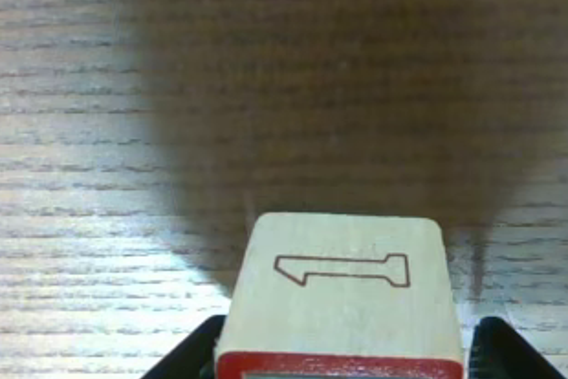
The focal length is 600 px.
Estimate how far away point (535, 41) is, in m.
0.083
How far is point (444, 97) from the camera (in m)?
0.087
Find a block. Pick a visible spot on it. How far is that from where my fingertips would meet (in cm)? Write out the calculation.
Where the fingertips would meet: at (345, 347), depth ≈ 9.5 cm
Block: at (339, 365), depth ≈ 6.9 cm
Ahead = object depth - fingertip depth = 6.9 - 9.5 = -2.6 cm
Right of the fingertips ≈ 0.0 cm
Down from the fingertips ≈ -0.7 cm
Distance = sqrt(ahead^2 + right^2 + down^2) = sqrt((-2.6)^2 + 0.0^2 + (-0.7)^2) = 2.7 cm
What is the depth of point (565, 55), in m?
0.084
